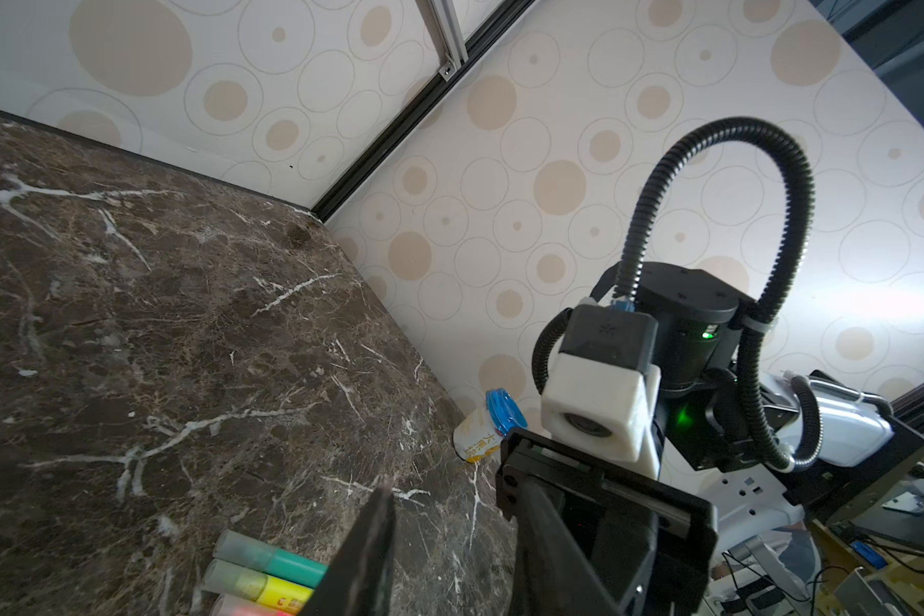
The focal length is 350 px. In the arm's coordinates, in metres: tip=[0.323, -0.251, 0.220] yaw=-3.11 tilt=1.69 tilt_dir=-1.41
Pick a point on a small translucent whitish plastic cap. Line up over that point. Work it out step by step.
Small translucent whitish plastic cap: pixel (228, 578)
Where the gripper would land: below the image
Error right in the image: about 0.008 m
Error up in the image: about 0.085 m
Image right, in the arm's axes = (cos(yaw), sin(yaw)) = (cos(-3.11), sin(-3.11)) = (-1.000, -0.032)
Image up, in the arm's axes = (-sin(yaw), cos(yaw)) = (0.032, -1.000)
Move = error right * image right + error up * image up = 0.008 * (-1.000, -0.032) + 0.085 * (0.032, -1.000) = (-0.005, -0.085) m
New position = tip + move = (0.323, -0.251) + (-0.005, -0.085) = (0.318, -0.336) m
Length of the move = sqrt((-0.005)^2 + (-0.085)^2) = 0.085 m
Lined up already (within 0.02 m)? 0.085 >= 0.02, so no
